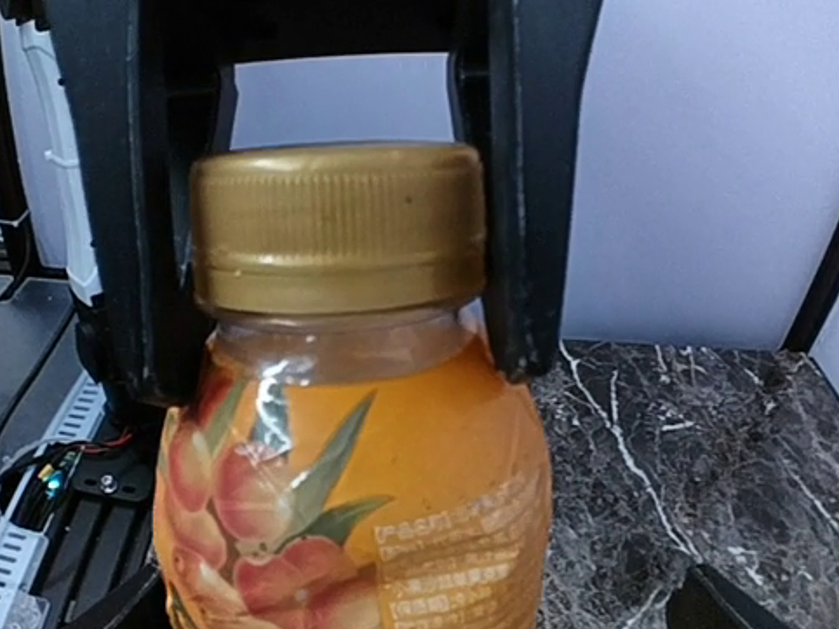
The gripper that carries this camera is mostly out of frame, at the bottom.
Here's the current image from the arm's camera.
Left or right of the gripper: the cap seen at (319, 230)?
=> Left.
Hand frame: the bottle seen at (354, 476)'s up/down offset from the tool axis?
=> 4.2 centimetres up.
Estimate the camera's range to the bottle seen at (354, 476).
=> Approximately 6.4 centimetres.
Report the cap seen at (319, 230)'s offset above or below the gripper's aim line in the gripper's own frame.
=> 6.8 centimetres up.
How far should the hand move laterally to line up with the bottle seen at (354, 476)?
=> 0.9 centimetres left.
